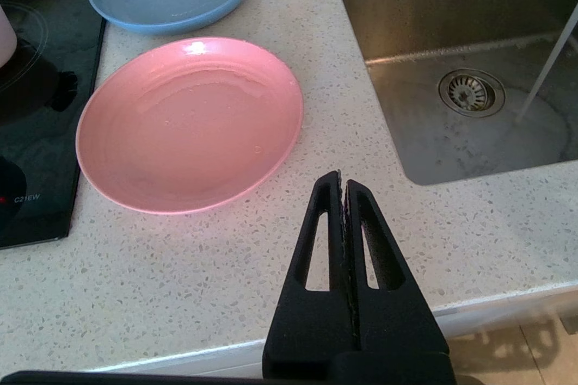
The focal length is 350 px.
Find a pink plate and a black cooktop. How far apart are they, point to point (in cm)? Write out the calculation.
Pink plate: pixel (190, 125), depth ≈ 34.3 cm
Black cooktop: pixel (16, 179), depth ≈ 32.4 cm
Offset in the image plane ≈ 16.5 cm
Depth offset = 34.3 - 32.4 = 1.9 cm
Total distance = √(offset in the image plane² + depth offset²) = √(16.5² + 1.9²) = 16.6 cm
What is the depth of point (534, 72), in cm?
64.2
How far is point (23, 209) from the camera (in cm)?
30.8
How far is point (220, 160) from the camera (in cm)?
32.1
